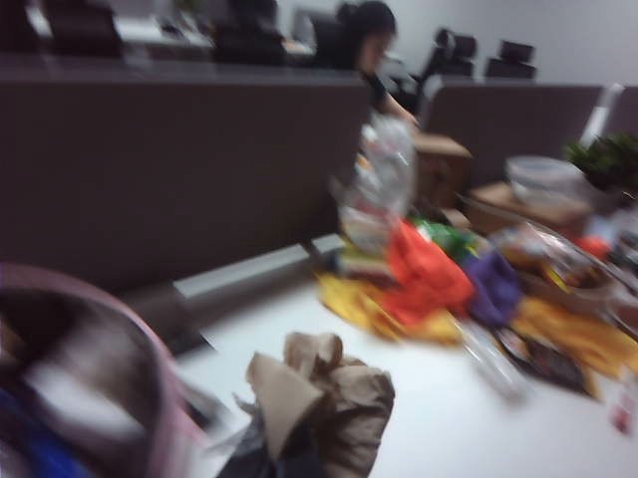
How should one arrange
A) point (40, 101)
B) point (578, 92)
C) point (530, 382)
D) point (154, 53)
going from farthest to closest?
point (154, 53), point (578, 92), point (530, 382), point (40, 101)

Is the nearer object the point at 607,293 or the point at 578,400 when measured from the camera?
the point at 578,400

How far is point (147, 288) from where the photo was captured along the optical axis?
2.238ft

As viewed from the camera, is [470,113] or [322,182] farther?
[470,113]

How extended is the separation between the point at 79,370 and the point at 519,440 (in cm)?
55.0

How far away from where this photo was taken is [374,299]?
784 mm

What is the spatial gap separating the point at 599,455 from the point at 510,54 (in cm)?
326.8

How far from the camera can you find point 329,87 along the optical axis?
0.775m

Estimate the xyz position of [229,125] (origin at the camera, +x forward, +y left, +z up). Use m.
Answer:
(0.671, 0.145, 0.169)

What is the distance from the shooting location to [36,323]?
0.316 m

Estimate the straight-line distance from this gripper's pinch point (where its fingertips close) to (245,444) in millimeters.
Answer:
13

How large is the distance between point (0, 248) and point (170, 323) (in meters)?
0.239

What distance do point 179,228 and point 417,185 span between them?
1.507ft

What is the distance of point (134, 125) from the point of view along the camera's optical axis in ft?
1.882

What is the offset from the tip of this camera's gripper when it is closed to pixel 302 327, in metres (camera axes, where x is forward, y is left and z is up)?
(0.641, 0.031, -0.104)

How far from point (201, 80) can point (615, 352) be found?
0.776 metres

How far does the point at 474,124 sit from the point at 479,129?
0.032 metres

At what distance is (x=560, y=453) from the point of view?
0.588 meters

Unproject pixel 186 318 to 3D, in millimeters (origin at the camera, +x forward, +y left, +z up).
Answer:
(698, 216, -120)

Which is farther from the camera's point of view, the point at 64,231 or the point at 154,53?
the point at 154,53

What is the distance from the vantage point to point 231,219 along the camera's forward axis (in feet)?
2.468

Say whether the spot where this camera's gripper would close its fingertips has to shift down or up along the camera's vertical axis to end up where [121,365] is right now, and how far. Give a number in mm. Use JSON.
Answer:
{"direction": "down", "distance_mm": 38}

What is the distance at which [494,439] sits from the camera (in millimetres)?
593

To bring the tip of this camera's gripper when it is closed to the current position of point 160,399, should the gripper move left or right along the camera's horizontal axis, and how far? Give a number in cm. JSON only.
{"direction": "left", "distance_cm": 8.3}

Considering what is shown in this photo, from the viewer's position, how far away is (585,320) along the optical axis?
78.3cm

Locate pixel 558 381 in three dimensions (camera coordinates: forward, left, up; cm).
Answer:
(70.8, -36.0, -22.1)

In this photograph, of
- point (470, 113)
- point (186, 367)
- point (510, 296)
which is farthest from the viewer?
point (470, 113)
